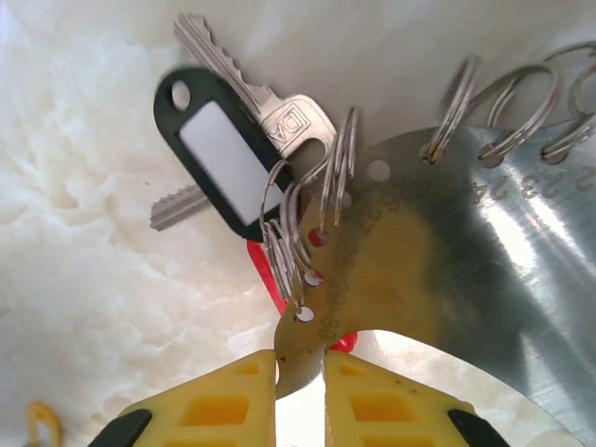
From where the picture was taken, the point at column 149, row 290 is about 13.5 cm away.
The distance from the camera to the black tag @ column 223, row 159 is 9.5 cm.
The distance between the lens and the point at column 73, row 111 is 11.8 cm.
